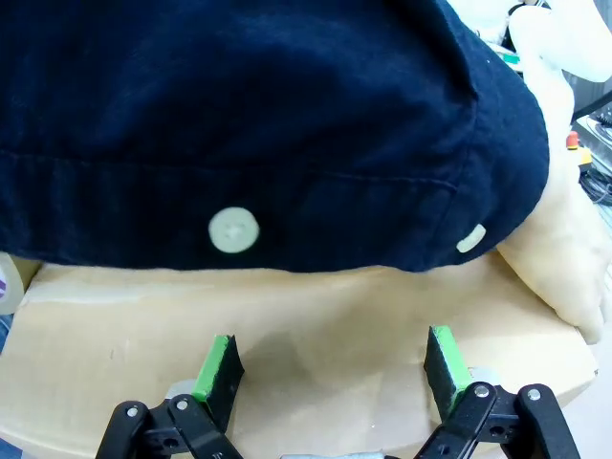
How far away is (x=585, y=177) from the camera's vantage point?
0.670m

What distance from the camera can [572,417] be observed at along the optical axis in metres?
0.200

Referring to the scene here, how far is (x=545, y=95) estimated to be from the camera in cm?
50.9

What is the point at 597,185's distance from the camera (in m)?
0.650

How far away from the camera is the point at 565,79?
50.7cm

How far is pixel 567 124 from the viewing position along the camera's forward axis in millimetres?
524

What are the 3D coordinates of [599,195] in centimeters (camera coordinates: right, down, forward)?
(69.1, -12.4, 62.8)

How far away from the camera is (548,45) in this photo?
44.6 centimetres

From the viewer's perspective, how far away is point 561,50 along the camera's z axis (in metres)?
0.423

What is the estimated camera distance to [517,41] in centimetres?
53.6

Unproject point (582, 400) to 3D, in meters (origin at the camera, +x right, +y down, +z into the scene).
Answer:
(0.228, 0.130, 0.208)
